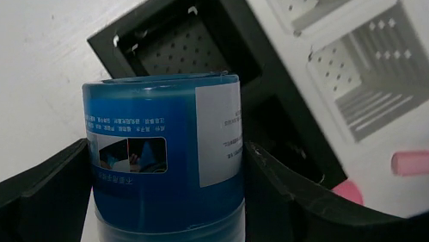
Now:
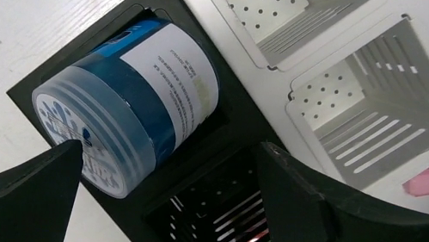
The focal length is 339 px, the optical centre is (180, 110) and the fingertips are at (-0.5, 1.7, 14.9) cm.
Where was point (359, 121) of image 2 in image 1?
[358, 98]
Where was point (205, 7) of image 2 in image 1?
out of view
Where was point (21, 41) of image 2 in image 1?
[72, 18]
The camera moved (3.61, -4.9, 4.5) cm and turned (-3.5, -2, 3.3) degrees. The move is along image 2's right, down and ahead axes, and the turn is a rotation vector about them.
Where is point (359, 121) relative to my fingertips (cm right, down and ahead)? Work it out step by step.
In image 1: (358, 98)
Lens distortion: small
With the camera's turn undone = (358, 98) rotated by (3.5, 2, -3.3) degrees = (373, 66)
Parallax in y = 66 − 121 = -55 px
Pixels from centre = 66 − 110 = -44 px
Depth = (focal length × move down − pixels from centre × move ahead) / parallax = (339 × (-4.9) − (-44) × 4.5) / (-55) = (-1661.1 − (-198)) / (-55) = -1463.1 / (-55) = 26.6 cm
Right of the camera ≈ 14.3 cm
Down from the camera ≈ 0.8 cm
Offset = (right, down, depth) − fingertips = (14.3, 0.8, 26.6) − (-0.5, 1.7, 14.9) = (14.8, -0.9, 11.7) cm
Is that point where the fingertips would close? no
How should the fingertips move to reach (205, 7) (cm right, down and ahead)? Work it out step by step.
In image 1: out of view, so can't triangulate
Estimated depth ≈ 17.7 cm
Right of the camera = (x − centre x) × depth / focal length = (205 − 180) × 17.7 / 339 = 1.3 cm
Down from the camera = (y − centre y) × depth / focal length = (7 − 110) × 17.7 / 339 = -5.4 cm
Offset = (right, down, depth) − fingertips = (1.3, -5.4, 17.7) − (-0.5, 1.7, 14.9) = (1.8, -7.1, 2.8) cm
Is that point where the fingertips would close? no
